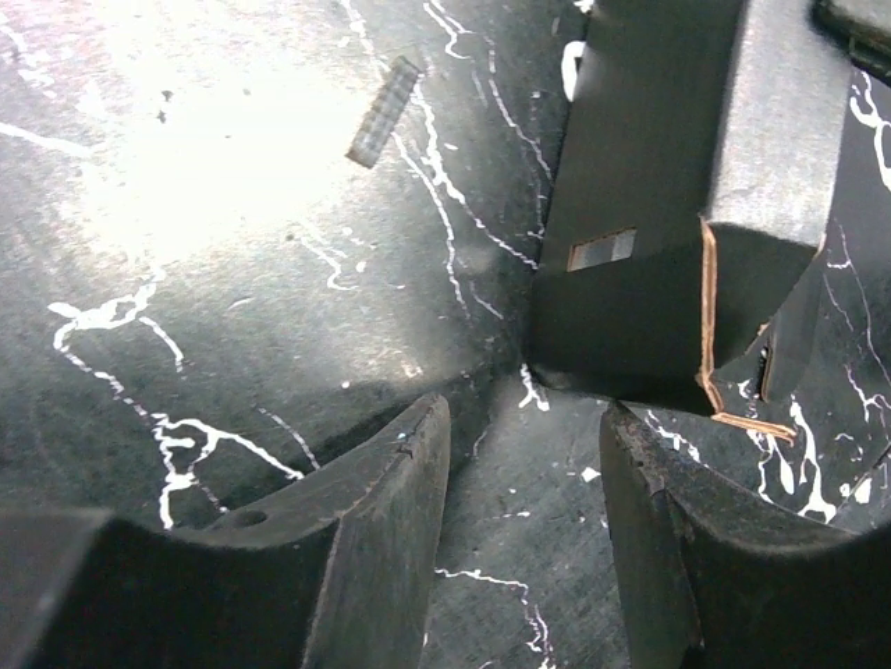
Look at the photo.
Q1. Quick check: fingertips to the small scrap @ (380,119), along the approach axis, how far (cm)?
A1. 5.7

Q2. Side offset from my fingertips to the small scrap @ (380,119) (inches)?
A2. left: 1.4

